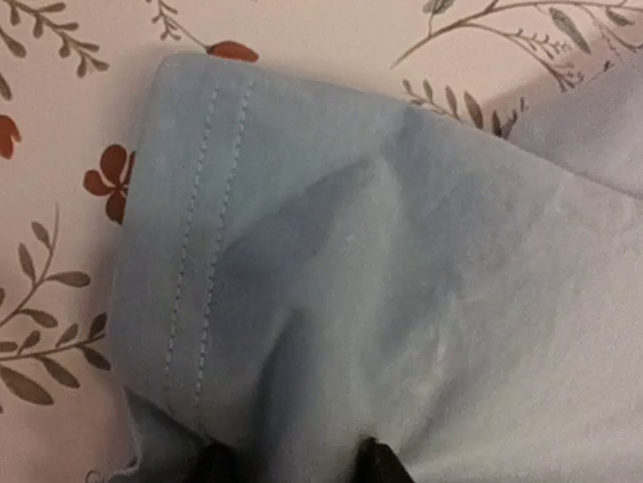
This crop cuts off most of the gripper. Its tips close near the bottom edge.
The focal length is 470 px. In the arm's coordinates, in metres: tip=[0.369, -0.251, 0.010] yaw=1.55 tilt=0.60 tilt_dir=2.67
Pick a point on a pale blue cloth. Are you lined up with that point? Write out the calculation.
Pale blue cloth: pixel (350, 267)
Going straight down, the gripper lands at: (298, 463)
Offset right in the picture ≈ 0.011 m
Offset up in the picture ≈ 0.043 m
Picture right, in the arm's axes = (cos(yaw), sin(yaw)) = (cos(1.55), sin(1.55)) = (0.021, 1.000)
Picture up, in the arm's axes = (-sin(yaw), cos(yaw)) = (-1.000, 0.021)
Move = offset right × picture right + offset up × picture up = 0.011 × (0.021, 1.000) + 0.043 × (-1.000, 0.021) = (-0.043, 0.012) m
Goal = tip + move = (0.369, -0.251) + (-0.043, 0.012) = (0.326, -0.239) m
Length of the move = √((-0.043)² + 0.012²) = 0.045 m
Lined up (within 0.02 m)? 0.045 ≥ 0.02, so no
